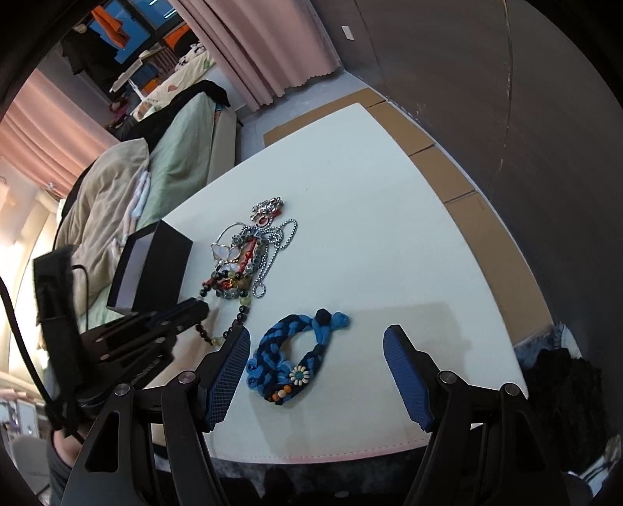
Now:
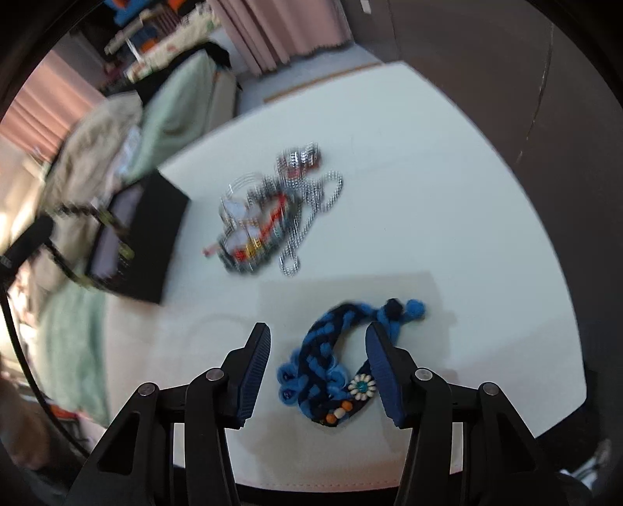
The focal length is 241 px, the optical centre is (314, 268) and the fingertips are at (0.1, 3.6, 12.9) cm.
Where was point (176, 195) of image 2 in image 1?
[180, 239]
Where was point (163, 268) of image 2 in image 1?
[172, 297]
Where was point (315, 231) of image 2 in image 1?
[276, 263]
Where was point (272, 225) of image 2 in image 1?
[247, 262]
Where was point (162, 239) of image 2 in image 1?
[171, 275]
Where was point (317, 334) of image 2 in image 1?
[269, 337]
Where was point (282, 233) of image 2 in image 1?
[253, 268]
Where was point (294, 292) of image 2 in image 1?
[261, 311]
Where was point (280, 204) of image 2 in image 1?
[252, 246]
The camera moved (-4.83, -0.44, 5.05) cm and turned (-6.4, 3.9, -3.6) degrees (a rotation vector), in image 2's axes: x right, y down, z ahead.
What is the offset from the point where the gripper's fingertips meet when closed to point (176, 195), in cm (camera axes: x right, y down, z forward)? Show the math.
Match in image 1: (180, 239)
Lens distortion: too large to triangulate
Depth by eye ~ 20.2 cm
Right of the camera ~ -13.6 cm
Down from the camera ~ -7.2 cm
Offset = (right, down, depth) - fingertips = (-13.6, -7.2, 20.2) - (0.1, 3.6, 12.9) = (-13.7, -10.8, 7.3) cm
Between the fingers? no
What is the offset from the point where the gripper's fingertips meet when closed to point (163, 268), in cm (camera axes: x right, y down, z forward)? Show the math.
Match in image 1: (172, 297)
Lens distortion: too large to triangulate
Depth by eye ~ 19.1 cm
Right of the camera ~ -14.0 cm
Down from the camera ~ 0.0 cm
Offset = (right, down, depth) - fingertips = (-14.0, 0.0, 19.1) - (0.1, 3.6, 12.9) = (-14.1, -3.6, 6.2) cm
Between the fingers? no
